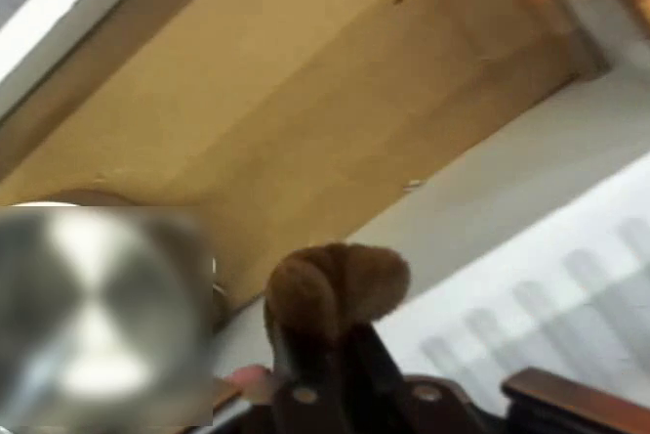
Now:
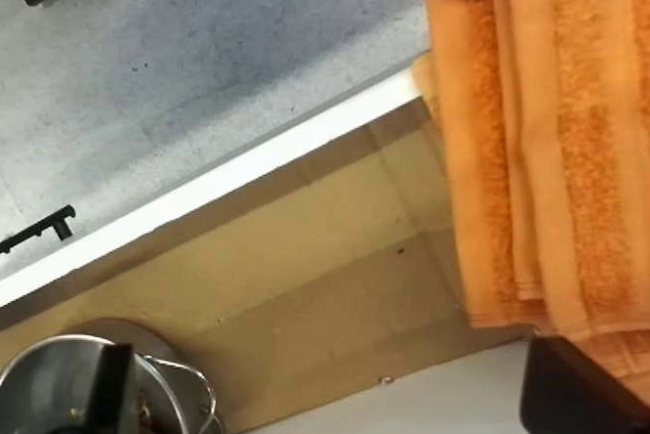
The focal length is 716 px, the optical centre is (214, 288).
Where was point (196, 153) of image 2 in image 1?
hidden
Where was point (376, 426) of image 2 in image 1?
[420, 228]
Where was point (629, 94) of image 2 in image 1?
out of view
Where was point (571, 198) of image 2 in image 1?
out of view
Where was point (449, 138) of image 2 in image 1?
out of view
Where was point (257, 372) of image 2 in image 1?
[254, 216]
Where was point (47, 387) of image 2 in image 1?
[1, 297]
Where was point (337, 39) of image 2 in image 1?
out of view
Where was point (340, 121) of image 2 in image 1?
out of view
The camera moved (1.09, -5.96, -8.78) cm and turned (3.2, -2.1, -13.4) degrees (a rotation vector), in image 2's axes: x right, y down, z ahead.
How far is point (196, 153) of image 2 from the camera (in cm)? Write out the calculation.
In image 1: hidden, so can't triangulate
Estimated depth ≈ 91.3 cm
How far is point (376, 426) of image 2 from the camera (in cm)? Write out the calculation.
In image 1: (420, 228)
Lens distortion: small
Corrected for the turn = (420, 228) rotated by (-3.2, 2.1, 13.4) degrees = (452, 320)
Shift in y = 320 − 426 = -106 px
Pixels from centre = 320 − 288 = 32 px
Depth = (focal length × move down − pixels from centre × move ahead) ÷ shift = (716 × (-5.96) − 32 × (-8.78)) ÷ (-106) = (-4267.36 − (-280.96)) ÷ (-106) = -3986.4 ÷ (-106) = 37.6 cm
